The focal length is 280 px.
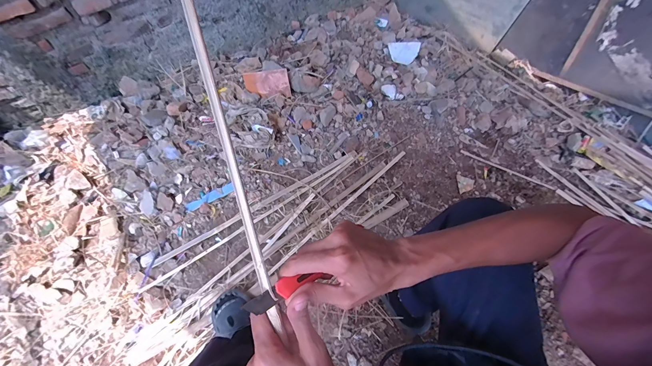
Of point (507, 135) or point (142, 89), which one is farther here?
point (142, 89)

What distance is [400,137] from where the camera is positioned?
119.0 cm

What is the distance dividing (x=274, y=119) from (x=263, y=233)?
472mm

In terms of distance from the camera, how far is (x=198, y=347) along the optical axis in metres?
0.84

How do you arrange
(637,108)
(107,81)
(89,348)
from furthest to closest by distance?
(107,81) > (637,108) > (89,348)

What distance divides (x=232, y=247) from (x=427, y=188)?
29.45 inches

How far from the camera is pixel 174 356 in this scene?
82.9cm

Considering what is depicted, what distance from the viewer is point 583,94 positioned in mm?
1148

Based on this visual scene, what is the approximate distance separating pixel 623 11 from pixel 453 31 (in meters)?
0.66

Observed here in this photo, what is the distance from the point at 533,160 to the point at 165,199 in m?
1.41

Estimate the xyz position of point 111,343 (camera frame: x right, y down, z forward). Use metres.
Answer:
(-0.654, 0.487, 0.861)

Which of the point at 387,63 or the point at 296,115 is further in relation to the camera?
the point at 387,63

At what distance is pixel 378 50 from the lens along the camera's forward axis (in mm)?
1440

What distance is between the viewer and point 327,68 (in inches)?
54.78

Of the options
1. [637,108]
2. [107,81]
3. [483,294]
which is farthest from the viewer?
[107,81]

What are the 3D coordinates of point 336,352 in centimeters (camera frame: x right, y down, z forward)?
(3.0, 48.6, 81.0)

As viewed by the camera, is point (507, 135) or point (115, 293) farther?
point (507, 135)

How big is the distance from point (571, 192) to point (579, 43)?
594mm

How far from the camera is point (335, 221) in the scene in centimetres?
100.6

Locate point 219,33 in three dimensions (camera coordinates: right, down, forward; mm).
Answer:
(-516, -728, 1376)

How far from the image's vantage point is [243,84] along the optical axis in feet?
4.23

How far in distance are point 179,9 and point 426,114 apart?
1172 millimetres

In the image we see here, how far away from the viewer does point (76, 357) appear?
2.799 feet
